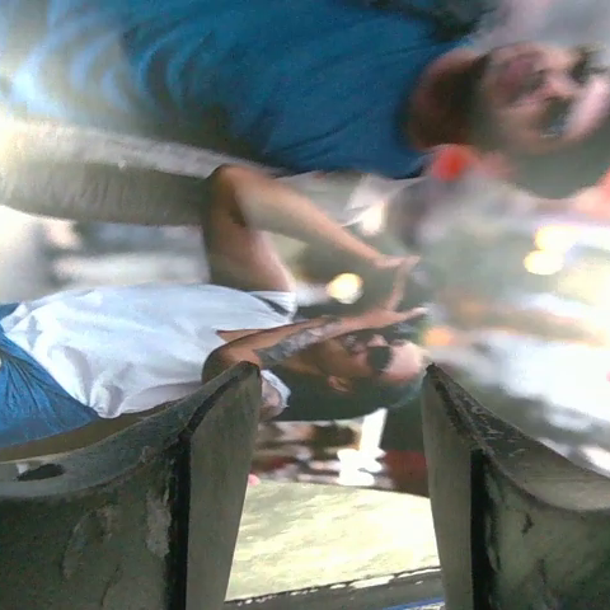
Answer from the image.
How far in front of the tool tip does the blue shirt at x=270, y=81 sit along the gripper's axis, ignoring sideways offset (centimetres)? No need to be exact.

5 cm

